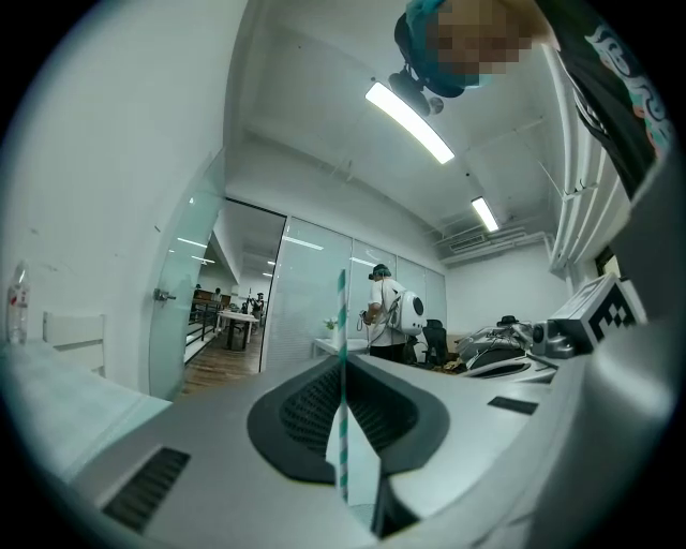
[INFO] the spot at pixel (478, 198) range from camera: 191 cm.
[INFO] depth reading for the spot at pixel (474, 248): 344 cm.
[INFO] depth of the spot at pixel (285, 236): 206 cm.
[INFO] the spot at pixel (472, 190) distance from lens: 241 cm.
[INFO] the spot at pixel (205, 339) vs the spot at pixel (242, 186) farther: The spot at pixel (205, 339).
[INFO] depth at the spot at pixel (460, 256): 382 cm.
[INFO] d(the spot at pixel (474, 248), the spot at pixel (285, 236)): 436 cm.
